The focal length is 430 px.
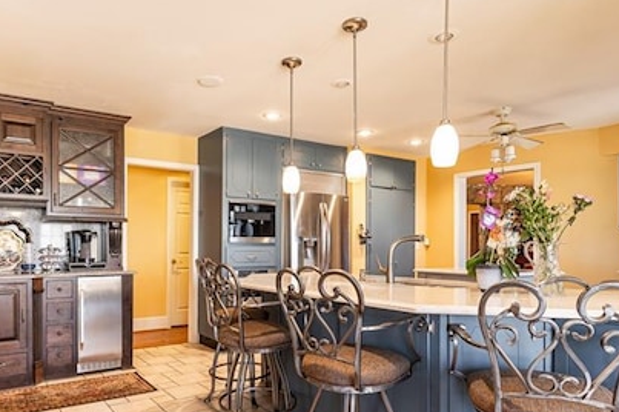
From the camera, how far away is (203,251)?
4953mm

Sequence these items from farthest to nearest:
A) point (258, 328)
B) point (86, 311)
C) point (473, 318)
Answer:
point (86, 311) > point (258, 328) > point (473, 318)

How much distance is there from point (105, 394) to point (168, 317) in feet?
9.27

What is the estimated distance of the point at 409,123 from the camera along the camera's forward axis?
4919mm

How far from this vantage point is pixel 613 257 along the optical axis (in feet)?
16.6

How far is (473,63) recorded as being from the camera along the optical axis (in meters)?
3.35

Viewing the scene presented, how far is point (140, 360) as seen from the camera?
13.9ft

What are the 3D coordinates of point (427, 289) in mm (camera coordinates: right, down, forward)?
(694, 510, 2620)

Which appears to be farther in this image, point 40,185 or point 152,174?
point 152,174

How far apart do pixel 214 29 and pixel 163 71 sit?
772 millimetres

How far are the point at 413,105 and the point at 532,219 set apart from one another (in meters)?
2.31

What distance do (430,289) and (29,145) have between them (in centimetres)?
360

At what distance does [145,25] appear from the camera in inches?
101

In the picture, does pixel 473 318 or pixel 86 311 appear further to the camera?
pixel 86 311

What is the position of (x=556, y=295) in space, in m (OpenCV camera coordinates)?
(1.12, 0.42, 2.07)

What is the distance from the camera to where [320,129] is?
16.6 feet

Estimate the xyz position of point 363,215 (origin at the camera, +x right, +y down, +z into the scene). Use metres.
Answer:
(0.71, 0.16, 6.08)

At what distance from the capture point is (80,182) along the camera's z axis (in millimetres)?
4008

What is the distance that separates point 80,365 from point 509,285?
3.69 meters

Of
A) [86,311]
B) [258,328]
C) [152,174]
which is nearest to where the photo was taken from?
[258,328]

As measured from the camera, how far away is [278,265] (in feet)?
16.6

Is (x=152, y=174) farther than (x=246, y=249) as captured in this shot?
Yes

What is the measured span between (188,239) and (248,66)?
365cm
